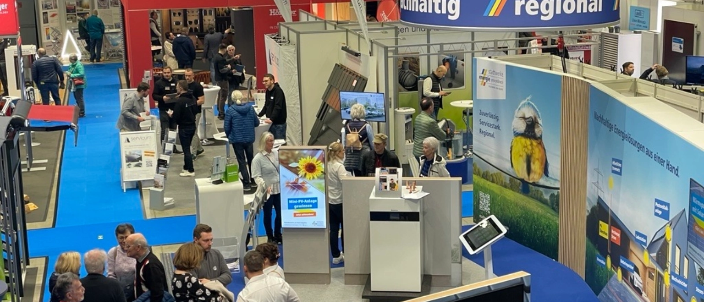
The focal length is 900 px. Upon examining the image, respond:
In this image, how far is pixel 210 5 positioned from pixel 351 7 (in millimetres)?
3067

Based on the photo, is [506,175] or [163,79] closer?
[506,175]

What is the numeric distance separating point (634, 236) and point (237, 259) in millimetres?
3820

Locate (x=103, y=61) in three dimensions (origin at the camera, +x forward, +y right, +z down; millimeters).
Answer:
(24625, -6819, -2442)

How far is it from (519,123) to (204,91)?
21.1 feet

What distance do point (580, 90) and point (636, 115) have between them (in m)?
1.32

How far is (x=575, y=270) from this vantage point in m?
8.15

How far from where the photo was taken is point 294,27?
46.7 feet

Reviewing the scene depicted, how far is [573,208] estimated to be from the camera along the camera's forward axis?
8.05 m

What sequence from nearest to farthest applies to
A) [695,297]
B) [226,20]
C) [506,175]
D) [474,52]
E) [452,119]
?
1. [695,297]
2. [506,175]
3. [474,52]
4. [452,119]
5. [226,20]

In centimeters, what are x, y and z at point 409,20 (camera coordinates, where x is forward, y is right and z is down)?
(576, 37, -84)

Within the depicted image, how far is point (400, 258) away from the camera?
7.53 m

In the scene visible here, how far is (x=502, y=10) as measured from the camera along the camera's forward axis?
17.1 ft

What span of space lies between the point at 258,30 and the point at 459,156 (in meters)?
7.18

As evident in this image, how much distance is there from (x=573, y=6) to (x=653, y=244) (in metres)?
1.88

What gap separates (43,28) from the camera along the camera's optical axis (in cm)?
2391

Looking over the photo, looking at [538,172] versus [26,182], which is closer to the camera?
[538,172]

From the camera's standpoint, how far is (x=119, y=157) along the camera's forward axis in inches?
545

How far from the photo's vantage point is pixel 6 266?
7.51m

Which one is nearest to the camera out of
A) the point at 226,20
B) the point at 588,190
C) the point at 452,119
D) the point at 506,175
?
the point at 588,190

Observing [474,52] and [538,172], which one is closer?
[538,172]

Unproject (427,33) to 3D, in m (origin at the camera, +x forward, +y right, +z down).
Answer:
(12.86, 1.09, -1.68)

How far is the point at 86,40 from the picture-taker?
81.2ft
